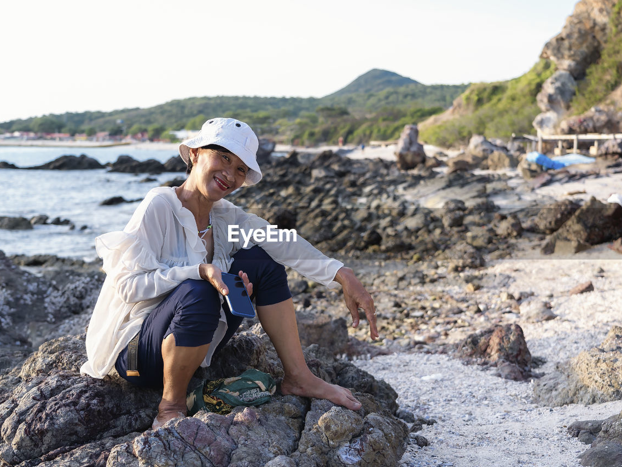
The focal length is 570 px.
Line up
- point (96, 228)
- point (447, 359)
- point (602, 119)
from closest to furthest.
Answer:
point (447, 359), point (96, 228), point (602, 119)

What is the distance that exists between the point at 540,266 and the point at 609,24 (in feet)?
89.2

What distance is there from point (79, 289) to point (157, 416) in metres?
5.22

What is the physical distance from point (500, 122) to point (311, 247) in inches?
1501

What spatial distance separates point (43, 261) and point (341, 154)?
34.5m

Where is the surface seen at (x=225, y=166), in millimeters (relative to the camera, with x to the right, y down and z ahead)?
(-400, -313, 2691)

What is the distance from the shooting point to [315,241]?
12.1m

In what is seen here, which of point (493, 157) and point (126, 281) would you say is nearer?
point (126, 281)

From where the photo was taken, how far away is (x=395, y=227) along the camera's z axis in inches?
500

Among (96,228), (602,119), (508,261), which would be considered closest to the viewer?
(508,261)

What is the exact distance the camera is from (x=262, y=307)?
2.72 metres

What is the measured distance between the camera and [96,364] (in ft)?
8.28

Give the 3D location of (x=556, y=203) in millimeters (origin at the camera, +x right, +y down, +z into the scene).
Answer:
(4250, -512, 9876)

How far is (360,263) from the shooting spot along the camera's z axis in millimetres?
10242

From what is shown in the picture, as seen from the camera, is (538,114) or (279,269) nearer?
(279,269)

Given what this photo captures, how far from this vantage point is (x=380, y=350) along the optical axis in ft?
16.9

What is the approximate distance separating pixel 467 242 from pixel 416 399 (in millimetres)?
6913

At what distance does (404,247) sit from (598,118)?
61.9ft

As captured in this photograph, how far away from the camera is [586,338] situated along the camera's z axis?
15.4 feet

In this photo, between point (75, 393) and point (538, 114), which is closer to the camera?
point (75, 393)

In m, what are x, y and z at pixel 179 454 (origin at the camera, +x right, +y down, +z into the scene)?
(-0.48, 0.80, 2.09)

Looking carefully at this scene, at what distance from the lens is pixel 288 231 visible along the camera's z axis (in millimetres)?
2900

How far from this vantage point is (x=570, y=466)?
8.33 ft
